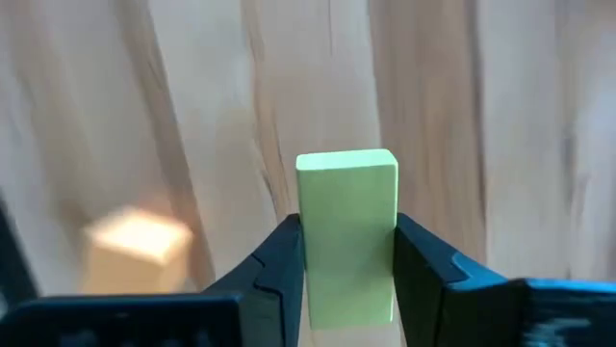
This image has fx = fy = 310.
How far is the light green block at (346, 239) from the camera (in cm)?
9.2
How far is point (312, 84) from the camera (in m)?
0.134
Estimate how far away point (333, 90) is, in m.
0.134
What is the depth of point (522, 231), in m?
0.147
